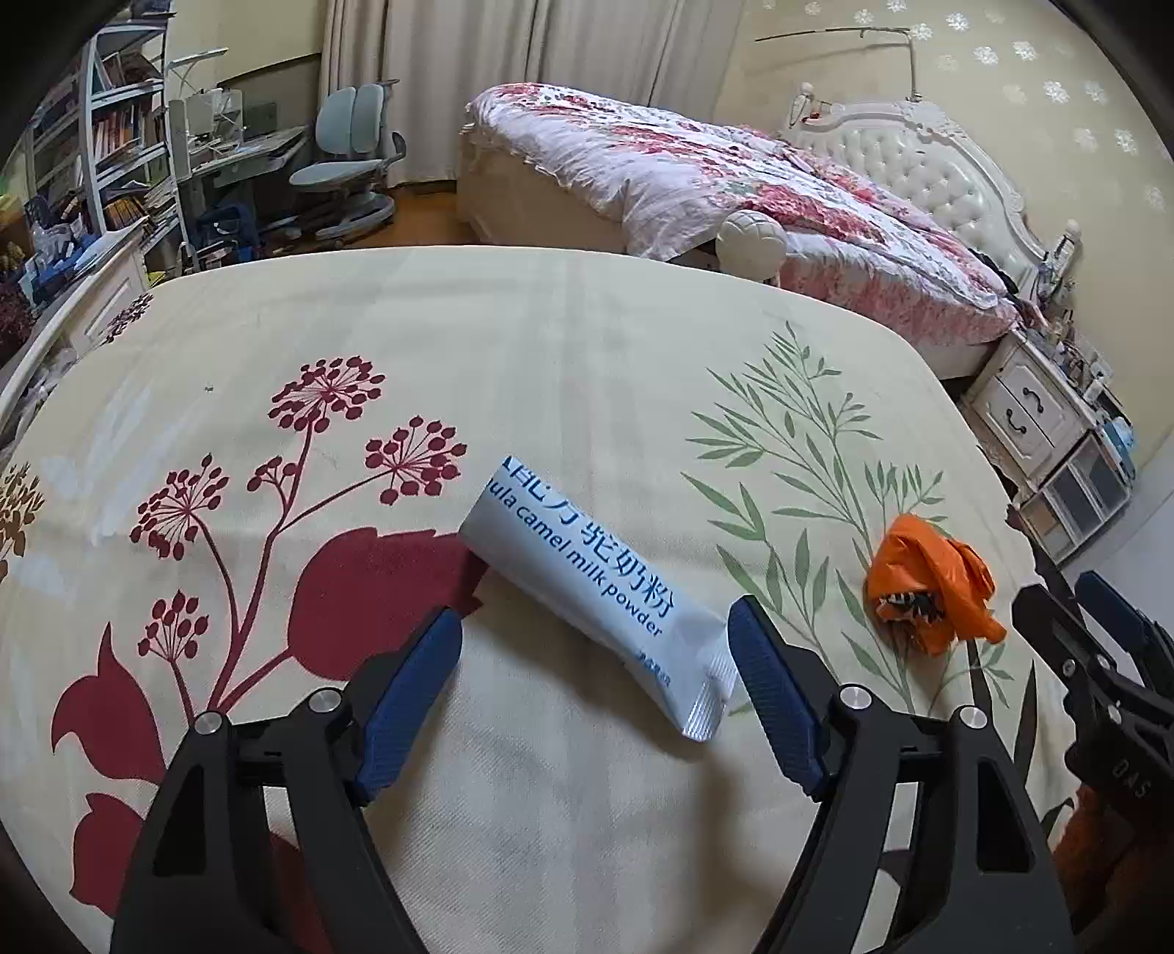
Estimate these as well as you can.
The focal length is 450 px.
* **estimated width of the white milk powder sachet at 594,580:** 0.026 m
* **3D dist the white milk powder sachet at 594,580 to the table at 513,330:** 0.157 m
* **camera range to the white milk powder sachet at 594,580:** 0.114 m
